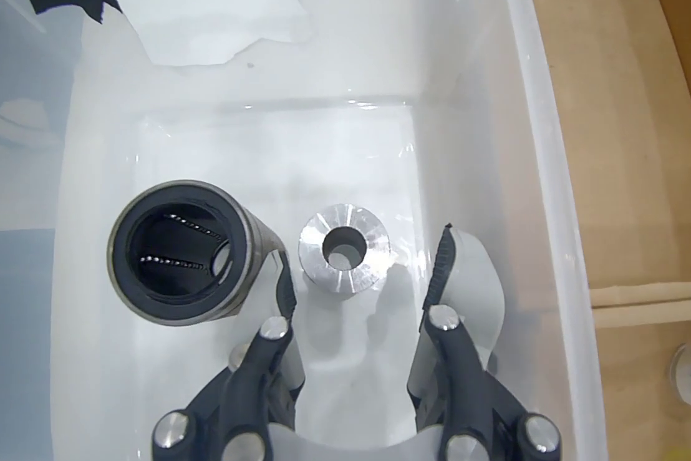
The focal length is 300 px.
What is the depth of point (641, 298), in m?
0.113
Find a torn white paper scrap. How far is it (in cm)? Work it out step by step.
Position in the image: (205, 3)
Edge pixels: (122, 9), (301, 6)
Size in pixels = √((301 − 122)² + (9 − 6)²) = 179 px
Actual size ≈ 7.3 cm
Distance = focal length × actual size / size in pixels = 300 × 7.3 / 179 = 12.2 cm
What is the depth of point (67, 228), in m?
0.165
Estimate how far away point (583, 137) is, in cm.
19.2
